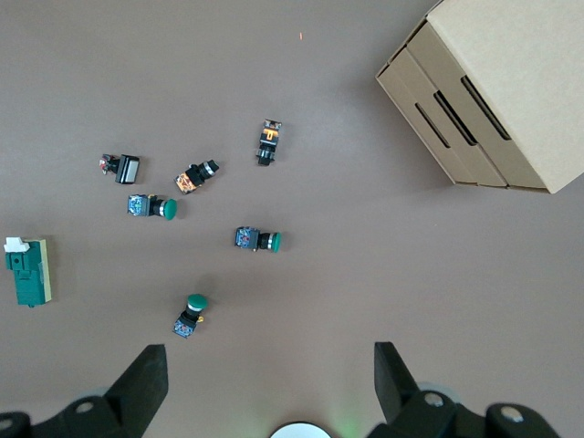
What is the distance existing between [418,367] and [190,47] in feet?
2.41

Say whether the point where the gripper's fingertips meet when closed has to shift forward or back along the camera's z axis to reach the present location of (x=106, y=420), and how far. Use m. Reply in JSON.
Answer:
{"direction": "back", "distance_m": 0.067}

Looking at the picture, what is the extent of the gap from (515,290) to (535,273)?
4.9 cm

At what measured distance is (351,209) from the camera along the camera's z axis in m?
0.65

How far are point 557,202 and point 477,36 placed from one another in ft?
1.42

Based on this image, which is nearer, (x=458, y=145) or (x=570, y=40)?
(x=570, y=40)

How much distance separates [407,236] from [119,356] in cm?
60.6

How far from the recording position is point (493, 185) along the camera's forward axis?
50.4cm

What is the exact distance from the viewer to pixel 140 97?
0.62m

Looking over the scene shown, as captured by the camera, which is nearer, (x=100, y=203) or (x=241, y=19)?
(x=241, y=19)

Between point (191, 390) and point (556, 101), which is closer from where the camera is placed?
point (556, 101)

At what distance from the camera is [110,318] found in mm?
682

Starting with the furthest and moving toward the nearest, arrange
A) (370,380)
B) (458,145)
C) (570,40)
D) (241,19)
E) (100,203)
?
(370,380) > (100,203) > (241,19) > (458,145) > (570,40)

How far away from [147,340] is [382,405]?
660 mm

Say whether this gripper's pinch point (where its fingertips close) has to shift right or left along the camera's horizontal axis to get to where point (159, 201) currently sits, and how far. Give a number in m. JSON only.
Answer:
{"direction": "left", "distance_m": 0.231}

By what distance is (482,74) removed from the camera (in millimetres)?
373

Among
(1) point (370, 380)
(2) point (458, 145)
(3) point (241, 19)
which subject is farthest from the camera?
(1) point (370, 380)

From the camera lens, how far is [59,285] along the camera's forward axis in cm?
67.3

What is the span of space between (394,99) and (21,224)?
2.361 ft

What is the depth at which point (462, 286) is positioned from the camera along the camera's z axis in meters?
0.67

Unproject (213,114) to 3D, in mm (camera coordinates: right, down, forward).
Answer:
(-144, -188, 625)

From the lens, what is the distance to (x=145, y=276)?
669 mm

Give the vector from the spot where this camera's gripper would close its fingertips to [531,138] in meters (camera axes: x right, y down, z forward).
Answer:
(0.270, -0.150, 0.219)

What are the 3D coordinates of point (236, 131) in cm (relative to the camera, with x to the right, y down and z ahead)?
(-10.2, -15.8, 62.9)

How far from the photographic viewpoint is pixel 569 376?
0.70 m

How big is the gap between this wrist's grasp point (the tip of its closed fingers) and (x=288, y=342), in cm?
55.4

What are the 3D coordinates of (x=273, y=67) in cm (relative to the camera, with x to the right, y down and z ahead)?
(-3.6, -26.7, 61.2)
